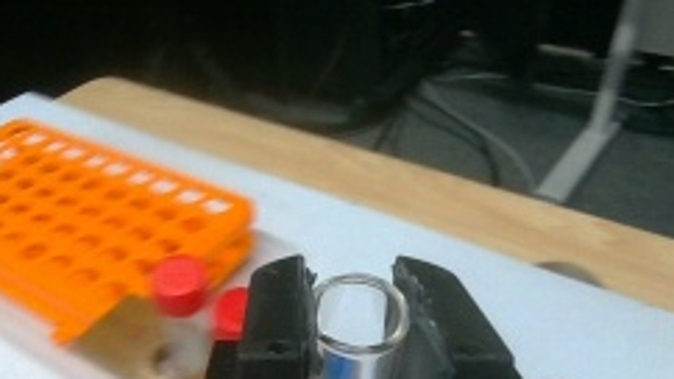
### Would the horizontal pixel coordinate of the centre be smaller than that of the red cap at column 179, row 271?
No

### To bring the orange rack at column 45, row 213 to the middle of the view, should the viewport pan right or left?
Left

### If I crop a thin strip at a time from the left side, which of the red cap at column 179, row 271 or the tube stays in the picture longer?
The tube

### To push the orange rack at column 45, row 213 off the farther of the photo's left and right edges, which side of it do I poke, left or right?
Left

